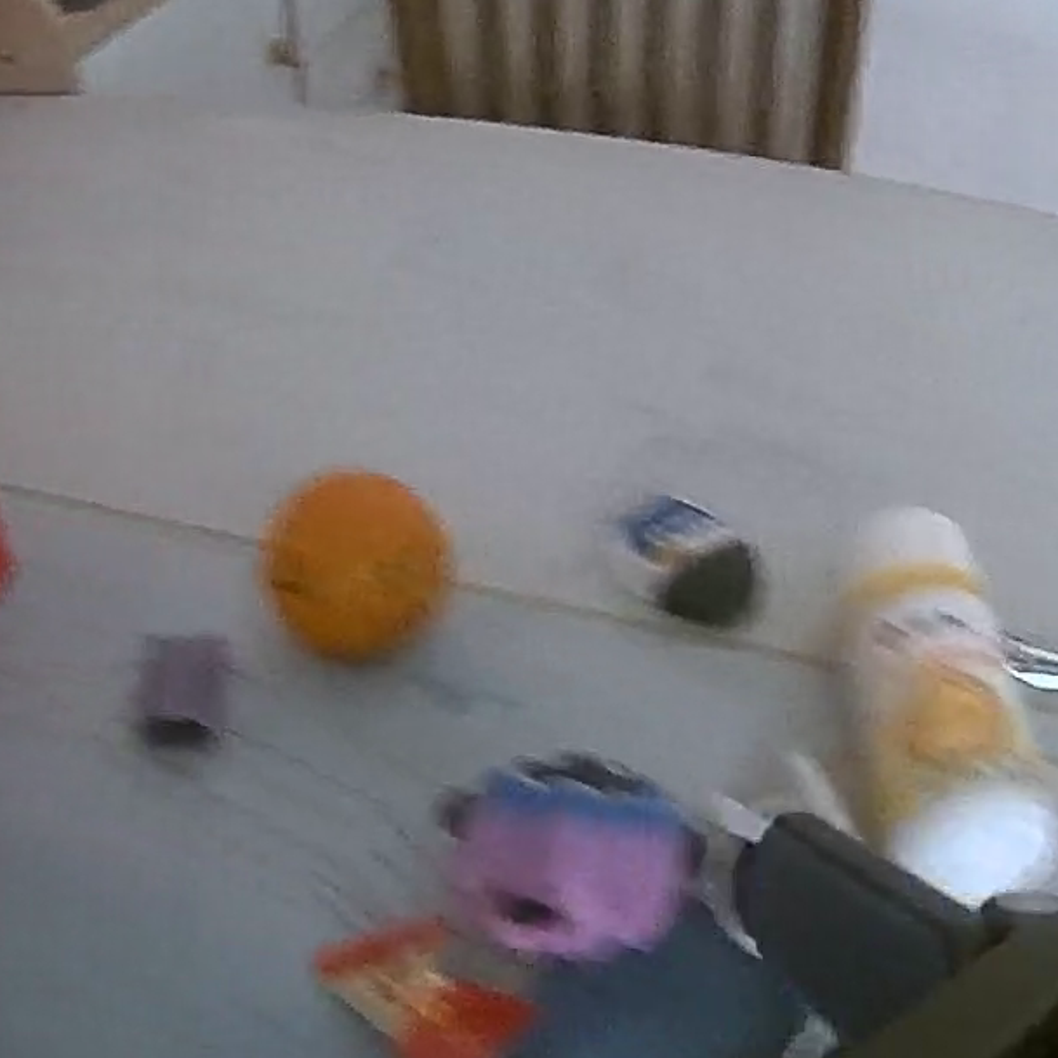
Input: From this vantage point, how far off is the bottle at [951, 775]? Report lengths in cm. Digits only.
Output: 27.8
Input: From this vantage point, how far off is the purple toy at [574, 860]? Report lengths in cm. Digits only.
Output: 27.4
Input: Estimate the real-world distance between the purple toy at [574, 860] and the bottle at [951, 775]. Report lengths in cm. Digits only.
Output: 9.4
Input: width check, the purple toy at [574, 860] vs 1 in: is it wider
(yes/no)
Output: yes
